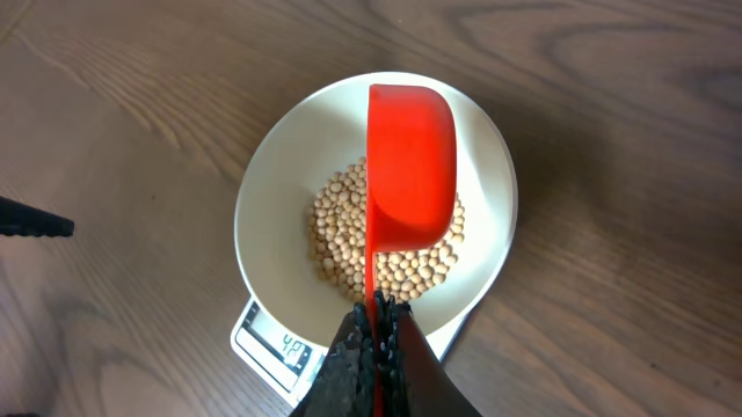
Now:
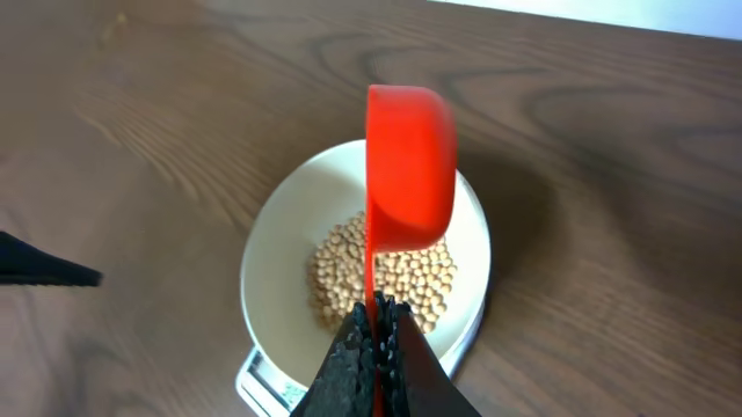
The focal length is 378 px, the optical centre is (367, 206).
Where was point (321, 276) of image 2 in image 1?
[321, 227]
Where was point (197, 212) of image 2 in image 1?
[179, 160]
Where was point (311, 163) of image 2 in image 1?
[306, 102]
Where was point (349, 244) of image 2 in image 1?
[351, 193]
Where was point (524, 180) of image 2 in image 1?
[539, 125]
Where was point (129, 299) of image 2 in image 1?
[108, 253]
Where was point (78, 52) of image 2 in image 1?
out of view
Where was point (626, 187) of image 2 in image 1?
[648, 133]
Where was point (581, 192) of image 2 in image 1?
[600, 139]
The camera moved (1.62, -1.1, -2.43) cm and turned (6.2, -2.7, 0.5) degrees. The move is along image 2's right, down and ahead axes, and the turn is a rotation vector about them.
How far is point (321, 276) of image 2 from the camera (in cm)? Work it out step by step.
Same point in image 1: (321, 227)
Lens distortion: small
With the camera's turn undone = (321, 227) rotated by (-6.2, 2.7, -0.5) degrees = (339, 269)
Parallax in x = 339 - 321 = 18 px
Pixels from centre = 339 - 367 = -28 px
Depth = (focal length * move right - pixels from centre * move ahead) / parallax = (378 * 1.62 - (-28) * (-2.43)) / 18 = (612.36 - 68.04) / 18 = 544.32 / 18 = 30.2 cm
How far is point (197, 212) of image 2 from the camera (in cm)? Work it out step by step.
Same point in image 1: (179, 160)
Lens distortion: small
With the camera's turn undone = (179, 160) rotated by (-6.2, 2.7, -0.5) degrees = (202, 203)
Parallax in y = 203 - 212 = -9 px, too small to triangulate
Estimated depth ≈ 45.2 cm
